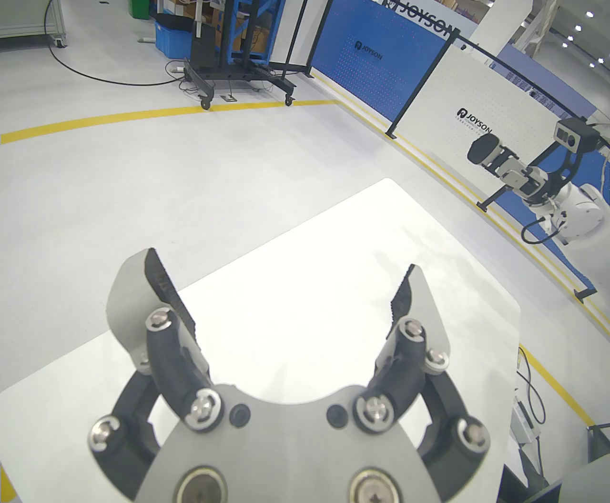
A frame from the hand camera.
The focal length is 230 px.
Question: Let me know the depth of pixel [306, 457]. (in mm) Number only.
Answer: 49

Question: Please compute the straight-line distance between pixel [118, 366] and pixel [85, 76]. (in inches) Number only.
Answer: 92.1

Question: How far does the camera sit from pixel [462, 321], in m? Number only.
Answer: 0.530

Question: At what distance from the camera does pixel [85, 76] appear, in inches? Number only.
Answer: 59.8

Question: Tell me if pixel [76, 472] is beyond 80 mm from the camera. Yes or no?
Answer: Yes.

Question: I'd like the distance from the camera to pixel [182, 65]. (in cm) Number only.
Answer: 205.9

